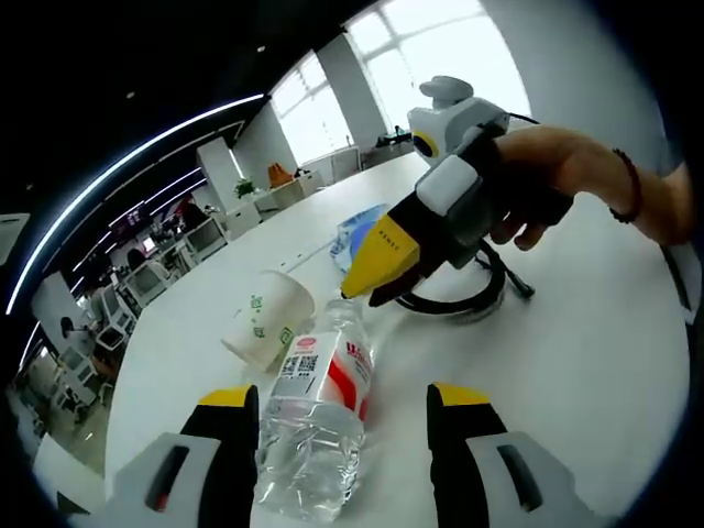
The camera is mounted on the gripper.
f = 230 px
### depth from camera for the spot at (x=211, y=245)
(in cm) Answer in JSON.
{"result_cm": 218.4}

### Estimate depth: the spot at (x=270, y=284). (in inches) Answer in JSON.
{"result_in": 8.7}

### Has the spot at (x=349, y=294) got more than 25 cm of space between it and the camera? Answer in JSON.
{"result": false}

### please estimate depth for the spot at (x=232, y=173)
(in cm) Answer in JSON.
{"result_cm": 418.2}

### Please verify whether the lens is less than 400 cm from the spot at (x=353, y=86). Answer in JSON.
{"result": true}

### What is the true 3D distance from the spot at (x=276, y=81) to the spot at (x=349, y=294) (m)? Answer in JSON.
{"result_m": 4.516}

